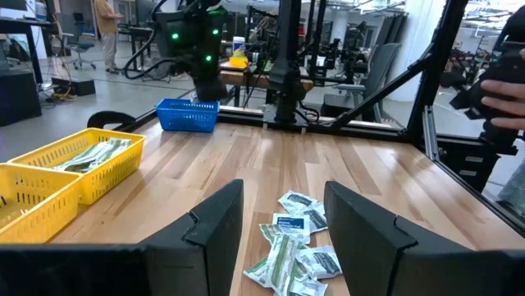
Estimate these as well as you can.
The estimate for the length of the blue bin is 14.3 cm.
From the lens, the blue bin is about 65.9 cm away.
